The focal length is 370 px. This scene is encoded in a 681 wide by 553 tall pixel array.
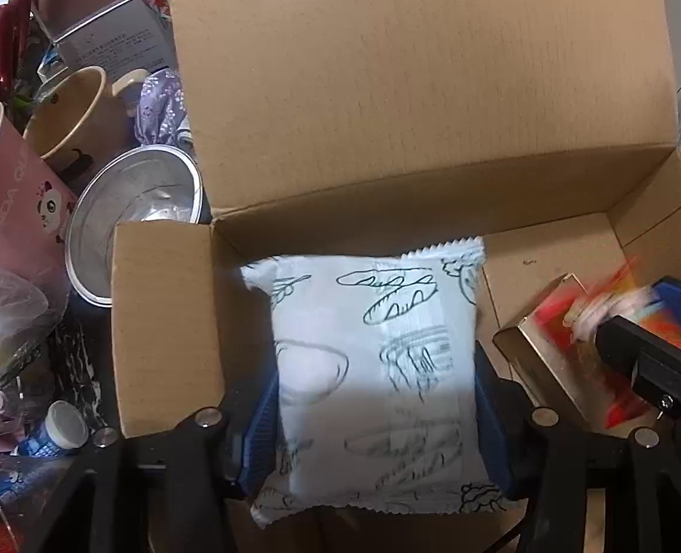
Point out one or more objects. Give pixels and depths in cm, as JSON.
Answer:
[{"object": "metal bowl", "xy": [137, 205], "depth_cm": 21.0}, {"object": "white snack packet", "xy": [374, 361], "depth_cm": 9.1}, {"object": "open cardboard box", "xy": [160, 325], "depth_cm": 9.9}, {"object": "gold-edged carton", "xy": [529, 343], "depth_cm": 14.6}]

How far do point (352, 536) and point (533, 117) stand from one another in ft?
0.718

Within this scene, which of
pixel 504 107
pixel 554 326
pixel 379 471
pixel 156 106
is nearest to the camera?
pixel 379 471

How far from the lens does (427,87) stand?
0.110m

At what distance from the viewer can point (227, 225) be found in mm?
130

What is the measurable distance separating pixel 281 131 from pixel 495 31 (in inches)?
3.36

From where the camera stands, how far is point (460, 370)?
91mm

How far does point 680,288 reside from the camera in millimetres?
93

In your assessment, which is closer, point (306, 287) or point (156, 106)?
point (306, 287)

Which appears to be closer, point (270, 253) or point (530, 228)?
point (270, 253)

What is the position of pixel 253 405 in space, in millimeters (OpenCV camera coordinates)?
(-22, 32, 85)

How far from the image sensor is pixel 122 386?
83mm

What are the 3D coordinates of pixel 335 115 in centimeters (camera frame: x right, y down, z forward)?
(-0.2, -5.3, 11.3)

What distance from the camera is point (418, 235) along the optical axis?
0.579ft

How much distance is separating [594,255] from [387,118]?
0.172 meters

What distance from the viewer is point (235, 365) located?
0.394 feet

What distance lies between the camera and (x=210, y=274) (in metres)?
0.119

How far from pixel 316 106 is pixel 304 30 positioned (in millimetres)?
27
